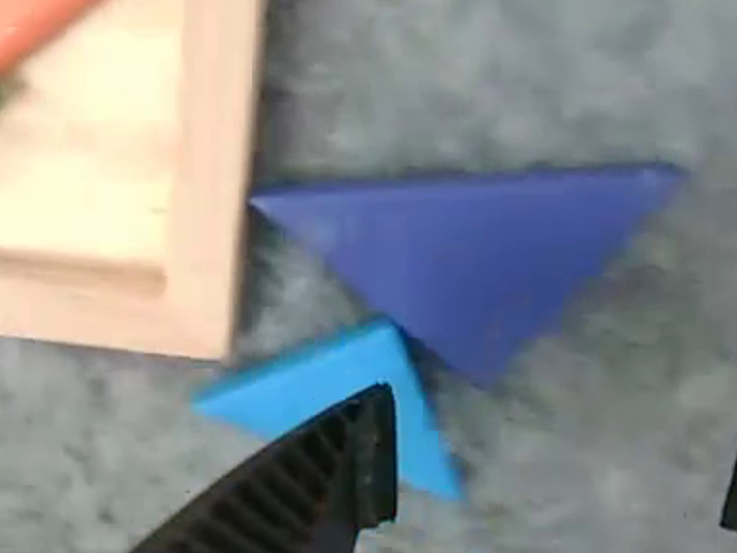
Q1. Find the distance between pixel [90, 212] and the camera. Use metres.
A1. It's 0.143 m away.

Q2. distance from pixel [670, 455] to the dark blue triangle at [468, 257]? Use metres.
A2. ~0.053 m

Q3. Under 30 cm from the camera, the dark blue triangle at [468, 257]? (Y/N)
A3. Y

